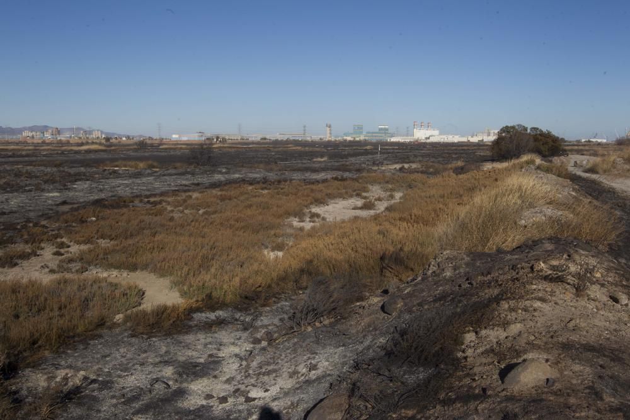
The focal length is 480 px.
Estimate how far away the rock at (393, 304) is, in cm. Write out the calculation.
Edge pixels: (399, 297), (384, 313)
True size ~ 28.1 cm
Size in the image = sqrt((399 - 384)**2 + (313 - 297)**2) = 22 px
Depth = focal length * true size / size in the image = 480 * 28.1 / 22 = 613.1 cm
